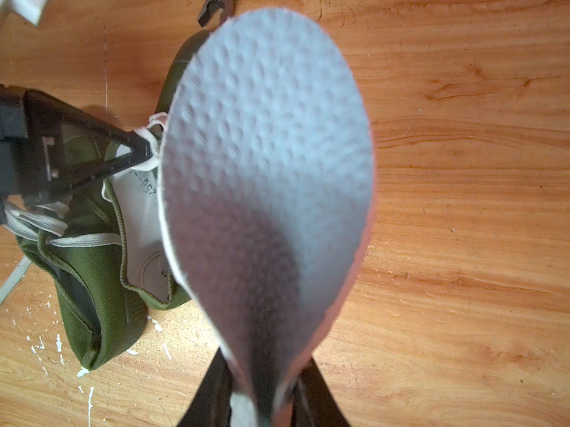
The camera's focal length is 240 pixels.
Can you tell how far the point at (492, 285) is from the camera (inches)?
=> Looks like 9.2in.
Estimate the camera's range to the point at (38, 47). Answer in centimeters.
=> It's roughly 30.2cm from the lens.
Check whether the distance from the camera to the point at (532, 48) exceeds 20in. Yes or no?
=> No
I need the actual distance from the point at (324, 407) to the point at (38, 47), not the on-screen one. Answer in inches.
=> Roughly 19.9in.
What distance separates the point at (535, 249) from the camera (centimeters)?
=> That's 23.0cm.
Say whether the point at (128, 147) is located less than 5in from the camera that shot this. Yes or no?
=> No
